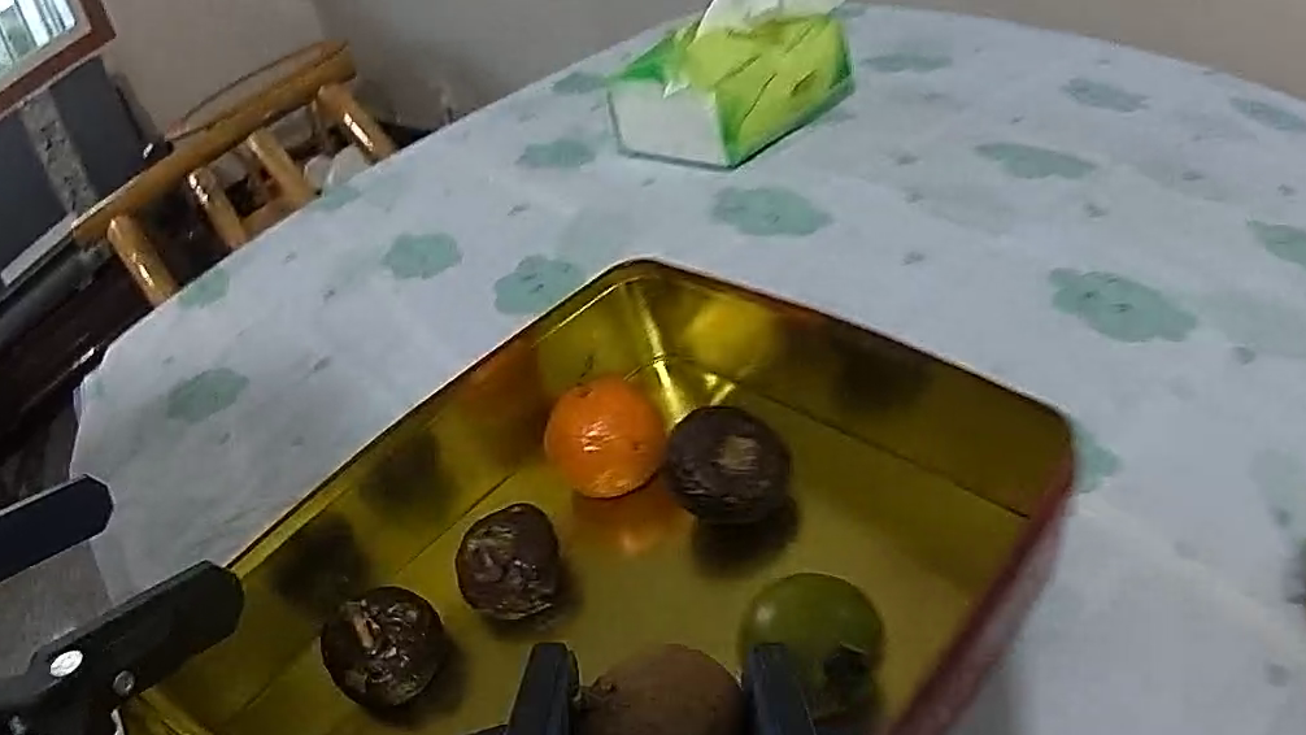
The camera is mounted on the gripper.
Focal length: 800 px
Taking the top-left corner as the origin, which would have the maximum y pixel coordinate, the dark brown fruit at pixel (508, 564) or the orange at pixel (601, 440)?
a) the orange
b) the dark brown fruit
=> b
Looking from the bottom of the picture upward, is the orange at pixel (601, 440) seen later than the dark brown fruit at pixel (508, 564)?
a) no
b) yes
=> b
